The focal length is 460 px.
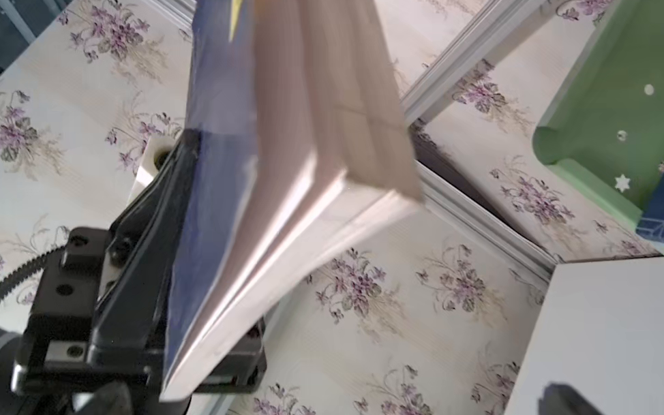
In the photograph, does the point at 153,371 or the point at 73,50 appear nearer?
the point at 153,371

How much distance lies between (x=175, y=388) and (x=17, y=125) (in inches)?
28.04

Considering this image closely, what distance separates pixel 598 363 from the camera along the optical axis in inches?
24.82

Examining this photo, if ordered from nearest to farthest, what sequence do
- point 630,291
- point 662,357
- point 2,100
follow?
point 662,357 → point 630,291 → point 2,100

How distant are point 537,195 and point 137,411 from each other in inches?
26.96

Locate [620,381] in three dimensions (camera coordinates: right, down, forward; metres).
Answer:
(0.348, 0.193, 0.585)

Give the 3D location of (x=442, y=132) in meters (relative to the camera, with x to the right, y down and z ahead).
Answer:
(0.192, -0.126, 0.793)

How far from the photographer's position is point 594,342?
2.143 ft

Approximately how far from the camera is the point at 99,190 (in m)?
0.722

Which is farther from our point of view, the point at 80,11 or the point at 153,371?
the point at 80,11

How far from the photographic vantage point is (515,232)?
2.749 feet

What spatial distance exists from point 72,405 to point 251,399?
1.719ft

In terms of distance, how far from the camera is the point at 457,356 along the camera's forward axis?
2.685 feet

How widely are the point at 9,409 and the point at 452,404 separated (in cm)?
69.5

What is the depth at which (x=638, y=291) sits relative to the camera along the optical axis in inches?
24.63

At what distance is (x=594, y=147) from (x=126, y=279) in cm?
24.8

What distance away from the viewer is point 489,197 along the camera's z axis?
856 millimetres

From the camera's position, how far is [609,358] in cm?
61.8

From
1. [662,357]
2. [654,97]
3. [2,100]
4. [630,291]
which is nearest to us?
[654,97]

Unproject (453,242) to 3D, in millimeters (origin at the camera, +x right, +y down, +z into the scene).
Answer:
(221, 55, 848)

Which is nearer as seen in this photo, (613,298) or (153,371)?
(153,371)

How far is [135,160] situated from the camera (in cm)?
73.9

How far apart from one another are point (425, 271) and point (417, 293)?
0.124 ft
